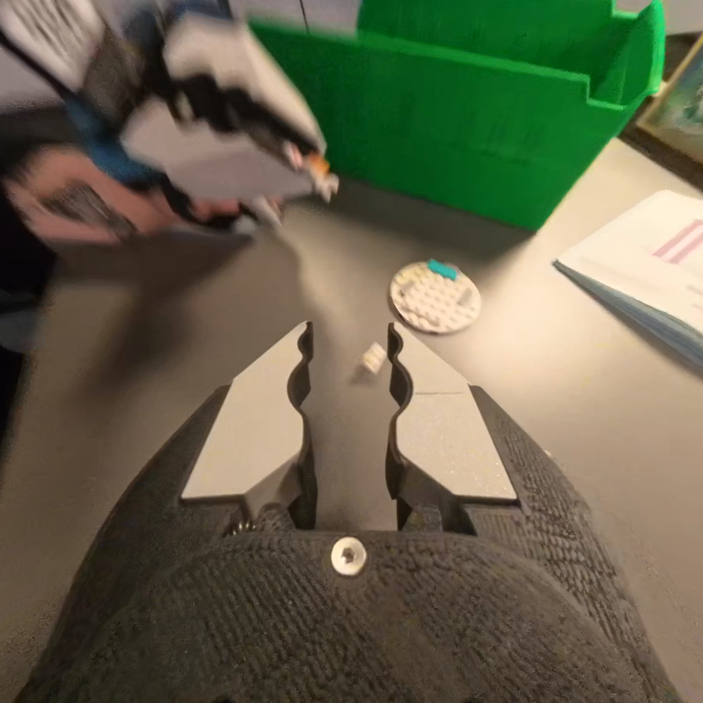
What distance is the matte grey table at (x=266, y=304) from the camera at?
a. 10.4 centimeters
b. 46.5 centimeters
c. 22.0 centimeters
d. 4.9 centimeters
c
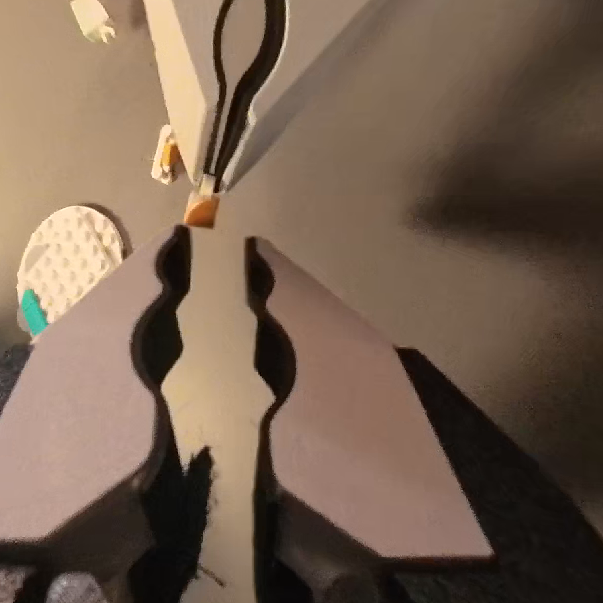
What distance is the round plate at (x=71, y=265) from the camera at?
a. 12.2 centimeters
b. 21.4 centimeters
b
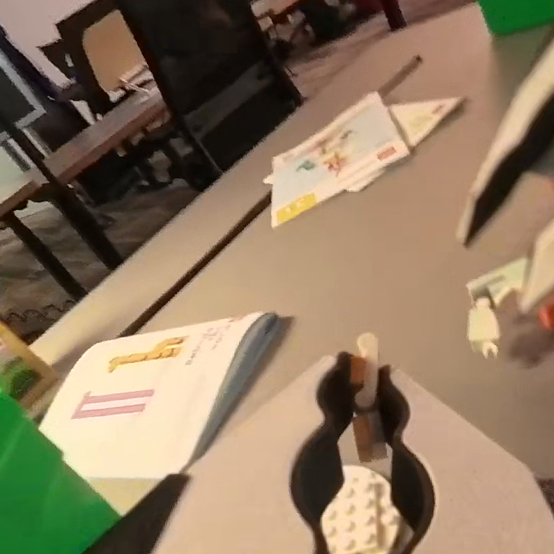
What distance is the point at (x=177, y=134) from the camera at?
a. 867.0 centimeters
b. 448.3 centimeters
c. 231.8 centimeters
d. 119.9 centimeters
c
